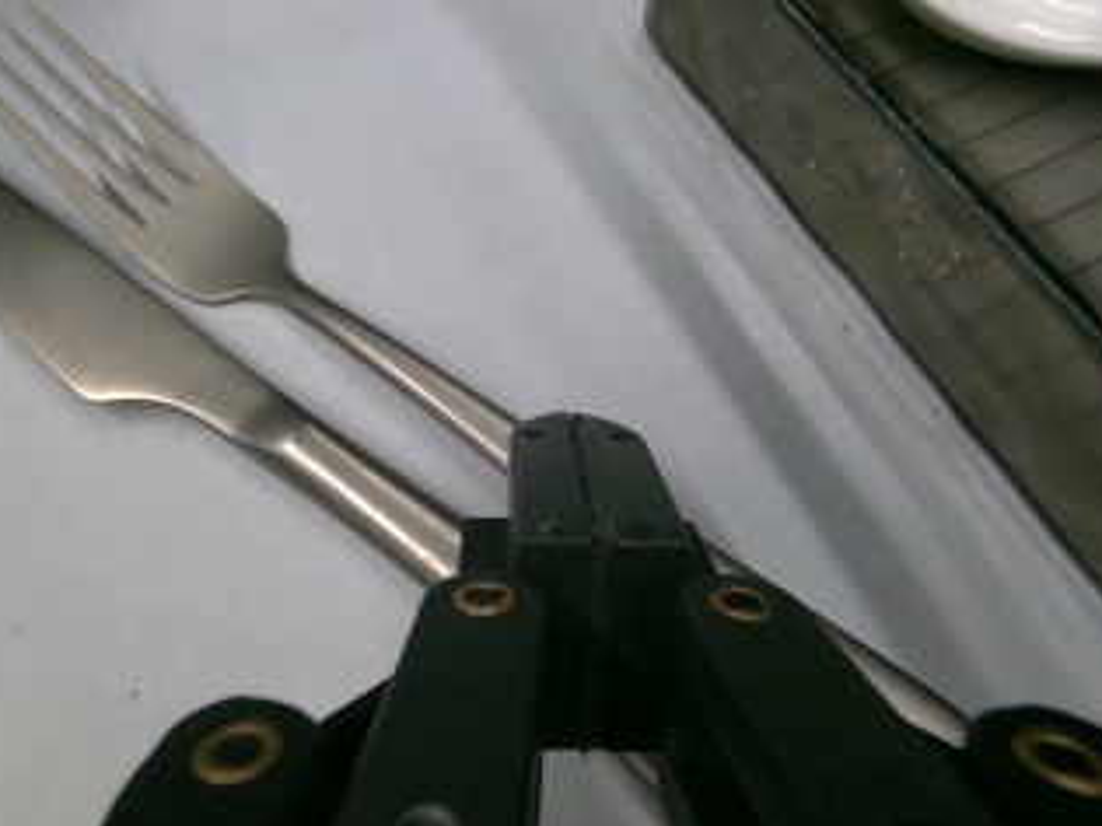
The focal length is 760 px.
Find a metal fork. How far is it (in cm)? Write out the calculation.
Position in the image: (176, 211)
Edges: (204, 299), (275, 217)
Size in pixels = √((275 − 204)² + (299 − 217)²) = 108 px
Real size ≈ 2.0 cm
Depth = focal length × real size / size in pixels = 760 × 2.0 / 108 = 14.1 cm
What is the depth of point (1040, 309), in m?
0.096
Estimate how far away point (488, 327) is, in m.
0.130
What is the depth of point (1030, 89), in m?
0.143
